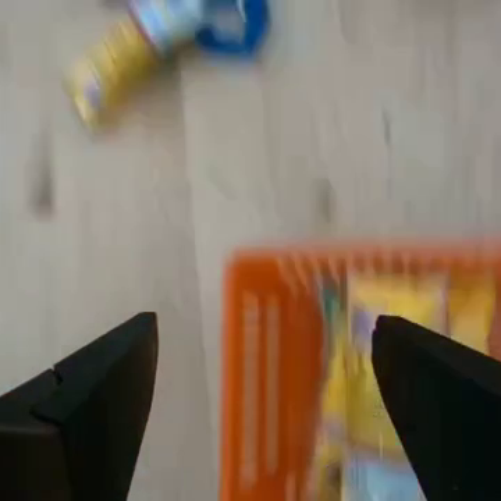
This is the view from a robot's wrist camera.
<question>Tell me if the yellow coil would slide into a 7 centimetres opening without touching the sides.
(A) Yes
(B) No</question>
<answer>A</answer>
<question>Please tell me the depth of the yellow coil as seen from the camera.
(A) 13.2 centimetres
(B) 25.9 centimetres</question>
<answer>B</answer>
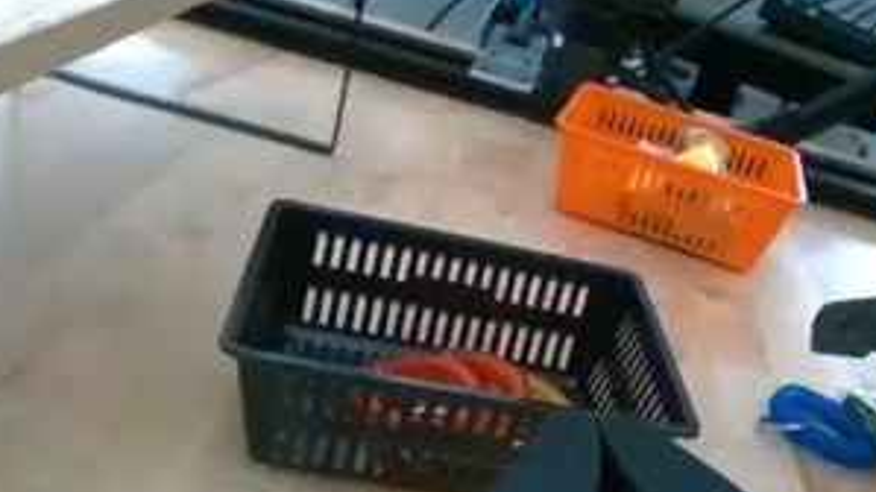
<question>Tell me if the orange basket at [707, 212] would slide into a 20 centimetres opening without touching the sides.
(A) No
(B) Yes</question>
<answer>B</answer>
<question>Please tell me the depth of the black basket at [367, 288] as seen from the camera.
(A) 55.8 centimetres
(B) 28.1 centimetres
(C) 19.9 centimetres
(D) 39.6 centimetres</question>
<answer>D</answer>
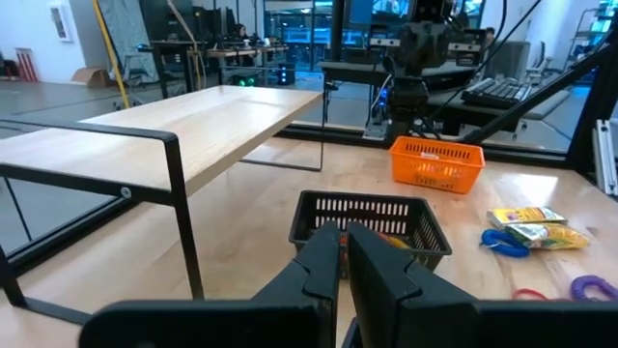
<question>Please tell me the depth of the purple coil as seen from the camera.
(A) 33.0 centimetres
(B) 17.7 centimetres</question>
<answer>A</answer>
